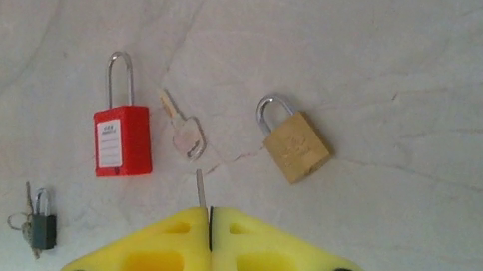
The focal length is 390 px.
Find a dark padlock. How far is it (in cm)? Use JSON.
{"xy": [44, 221], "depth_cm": 33.7}
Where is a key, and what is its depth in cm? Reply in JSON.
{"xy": [189, 139], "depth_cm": 23.5}
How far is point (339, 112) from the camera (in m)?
0.17
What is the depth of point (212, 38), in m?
0.23
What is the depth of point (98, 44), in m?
0.32
